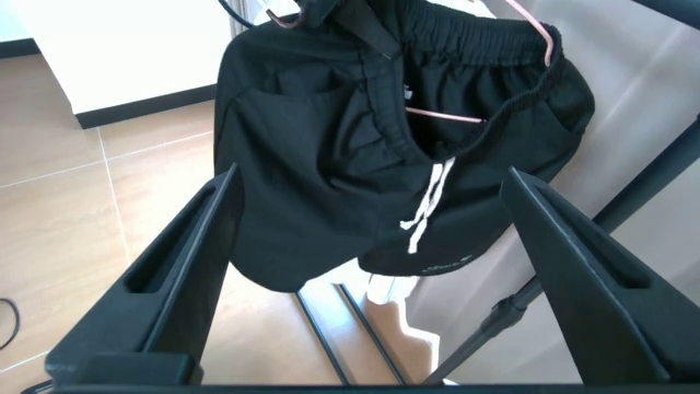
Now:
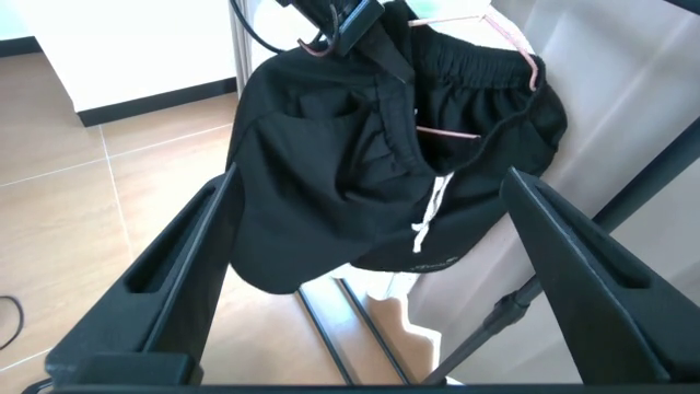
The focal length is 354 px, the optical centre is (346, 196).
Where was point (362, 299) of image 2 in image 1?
[361, 303]
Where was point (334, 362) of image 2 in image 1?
[331, 365]
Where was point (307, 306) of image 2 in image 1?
[305, 310]
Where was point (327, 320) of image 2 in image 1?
[325, 323]
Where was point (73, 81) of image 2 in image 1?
[72, 83]
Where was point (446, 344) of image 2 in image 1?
[444, 346]
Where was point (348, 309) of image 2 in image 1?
[346, 312]
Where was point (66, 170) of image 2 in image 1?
[63, 172]
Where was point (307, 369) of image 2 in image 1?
[305, 372]
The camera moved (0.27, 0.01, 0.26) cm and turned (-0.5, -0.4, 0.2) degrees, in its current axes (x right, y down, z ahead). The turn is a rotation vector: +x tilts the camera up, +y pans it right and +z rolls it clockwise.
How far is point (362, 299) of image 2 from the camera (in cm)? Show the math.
In image 1: (361, 303)
Lens distortion: small
Without the rotation = (361, 303) rotated by (0.5, 0.4, -0.2) degrees = (364, 300)
Disparity in x = 364 - 362 = 2 px, too small to triangulate
Depth by eye ≈ 132.8 cm
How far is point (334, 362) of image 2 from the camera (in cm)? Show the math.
In image 1: (331, 365)
Lens distortion: small
Without the rotation = (331, 365) rotated by (0.5, 0.4, -0.2) degrees = (334, 361)
Disparity in y = 361 - 362 = -1 px, too small to triangulate
Depth by eye ≈ 119.1 cm
